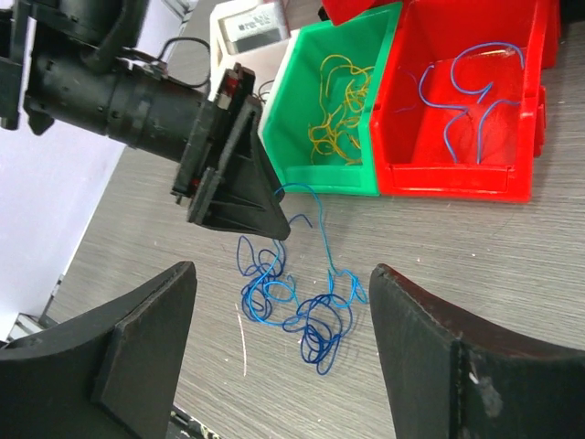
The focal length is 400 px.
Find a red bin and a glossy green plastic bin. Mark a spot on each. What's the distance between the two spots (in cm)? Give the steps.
Red bin: pixel (458, 145), depth ≈ 36.0 cm
Glossy green plastic bin: pixel (358, 40), depth ≈ 41.9 cm
Gap across the image ≈ 14.8 cm
Depth gap = 41.9 - 36.0 = 5.9 cm
Distance = sqrt(gap across the image^2 + depth gap^2) = sqrt(14.8^2 + 5.9^2) = 15.9 cm
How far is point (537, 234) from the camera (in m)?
0.301
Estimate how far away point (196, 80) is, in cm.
69.8
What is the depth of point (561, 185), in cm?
30.4
